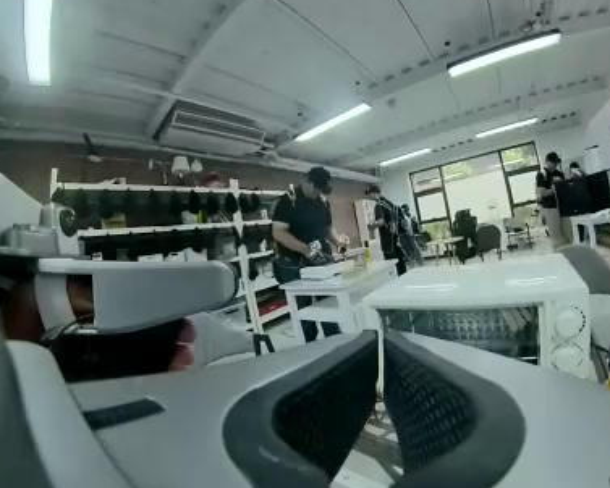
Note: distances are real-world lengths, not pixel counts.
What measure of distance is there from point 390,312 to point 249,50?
8.640 feet

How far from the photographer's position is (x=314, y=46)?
6.476ft

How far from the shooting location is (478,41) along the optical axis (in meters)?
1.601

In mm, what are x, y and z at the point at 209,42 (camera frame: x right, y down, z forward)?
(-896, -1576, 1642)

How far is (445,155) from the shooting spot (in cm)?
402.0

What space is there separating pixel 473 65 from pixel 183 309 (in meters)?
2.823

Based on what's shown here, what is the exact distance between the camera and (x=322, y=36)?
6.030 feet

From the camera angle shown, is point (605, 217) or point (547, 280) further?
point (605, 217)

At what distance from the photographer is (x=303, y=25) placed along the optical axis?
1706mm

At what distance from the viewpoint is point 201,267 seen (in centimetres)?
13.6

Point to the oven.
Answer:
[491, 311]

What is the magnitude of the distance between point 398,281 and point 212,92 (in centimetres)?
313.1

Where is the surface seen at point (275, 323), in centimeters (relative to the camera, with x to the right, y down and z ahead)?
(-43.2, 112.1, 350.8)

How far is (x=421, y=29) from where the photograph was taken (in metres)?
1.619

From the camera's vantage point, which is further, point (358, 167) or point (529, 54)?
point (358, 167)

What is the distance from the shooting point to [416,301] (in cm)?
42.3

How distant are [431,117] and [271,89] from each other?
281.1cm
